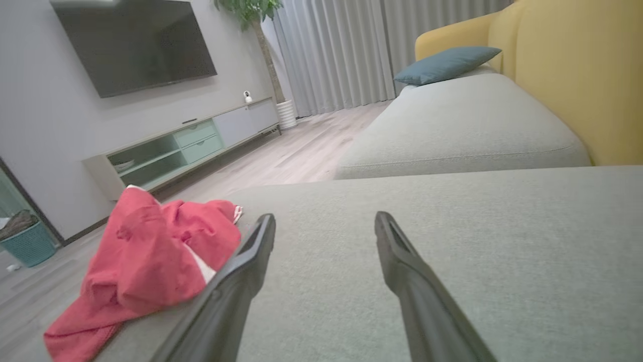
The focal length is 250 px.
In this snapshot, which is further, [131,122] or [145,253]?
[131,122]

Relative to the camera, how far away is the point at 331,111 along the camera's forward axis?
13.116 ft

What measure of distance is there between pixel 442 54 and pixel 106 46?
2.51 m

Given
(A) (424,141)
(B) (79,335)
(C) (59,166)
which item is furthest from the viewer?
(C) (59,166)

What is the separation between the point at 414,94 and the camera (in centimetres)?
121.4

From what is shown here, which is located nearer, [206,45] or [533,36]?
[533,36]

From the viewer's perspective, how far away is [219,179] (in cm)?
215.0

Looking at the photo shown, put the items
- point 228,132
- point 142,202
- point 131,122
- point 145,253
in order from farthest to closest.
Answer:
point 228,132 → point 131,122 → point 142,202 → point 145,253

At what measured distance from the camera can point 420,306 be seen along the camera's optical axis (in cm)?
6.9

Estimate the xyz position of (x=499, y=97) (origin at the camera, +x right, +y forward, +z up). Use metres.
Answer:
(0.564, 0.771, 0.331)

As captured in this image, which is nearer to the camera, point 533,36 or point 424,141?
point 424,141

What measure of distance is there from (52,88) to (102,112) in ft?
1.07

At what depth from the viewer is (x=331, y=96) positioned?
12.783 feet

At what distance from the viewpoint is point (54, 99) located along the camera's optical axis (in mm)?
1676

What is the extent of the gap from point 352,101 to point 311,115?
75.7 cm

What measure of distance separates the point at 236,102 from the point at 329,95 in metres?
1.50

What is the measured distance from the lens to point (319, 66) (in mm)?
3737

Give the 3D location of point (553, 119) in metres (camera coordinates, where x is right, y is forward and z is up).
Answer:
(0.534, 0.550, 0.188)

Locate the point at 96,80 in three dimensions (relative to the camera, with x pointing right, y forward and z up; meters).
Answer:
(-1.736, 1.823, 0.932)

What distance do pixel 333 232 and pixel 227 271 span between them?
0.24 meters

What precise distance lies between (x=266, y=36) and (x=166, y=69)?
1878mm

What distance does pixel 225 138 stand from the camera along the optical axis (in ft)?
8.21

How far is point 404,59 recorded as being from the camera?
3253 millimetres
